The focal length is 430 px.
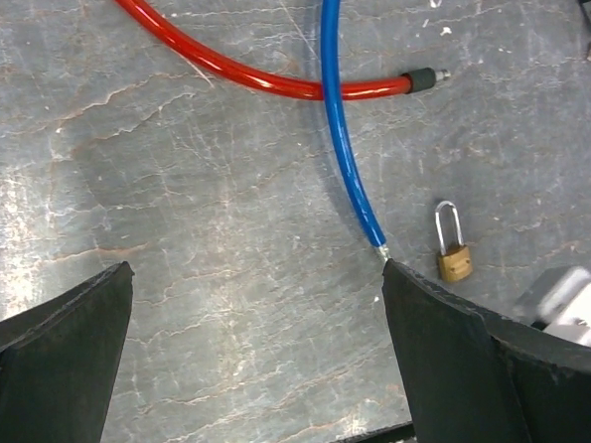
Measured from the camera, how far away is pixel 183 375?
30.6 centimetres

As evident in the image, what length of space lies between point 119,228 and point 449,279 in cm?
28.3

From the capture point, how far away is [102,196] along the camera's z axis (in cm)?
26.5

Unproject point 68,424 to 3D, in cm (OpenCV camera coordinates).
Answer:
(-5.2, 4.6, 9.4)

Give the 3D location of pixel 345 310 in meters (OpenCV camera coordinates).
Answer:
(0.040, 0.073, 0.360)

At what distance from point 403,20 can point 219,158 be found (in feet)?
0.62

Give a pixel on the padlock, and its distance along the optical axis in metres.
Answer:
[453, 259], 0.391 metres

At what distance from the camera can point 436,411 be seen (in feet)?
0.35

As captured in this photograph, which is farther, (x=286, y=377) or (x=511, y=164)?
(x=511, y=164)

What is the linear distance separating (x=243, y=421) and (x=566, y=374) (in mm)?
311

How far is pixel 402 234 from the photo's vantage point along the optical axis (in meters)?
0.38

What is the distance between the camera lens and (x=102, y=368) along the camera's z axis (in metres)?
0.12

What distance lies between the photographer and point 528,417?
7.2 cm

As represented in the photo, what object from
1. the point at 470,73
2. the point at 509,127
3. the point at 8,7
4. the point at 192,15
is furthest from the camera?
the point at 509,127

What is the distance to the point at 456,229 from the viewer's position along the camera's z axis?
401mm

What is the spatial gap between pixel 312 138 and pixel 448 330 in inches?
9.56

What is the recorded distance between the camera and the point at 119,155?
10.49 inches

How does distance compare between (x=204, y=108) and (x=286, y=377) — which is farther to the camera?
(x=286, y=377)
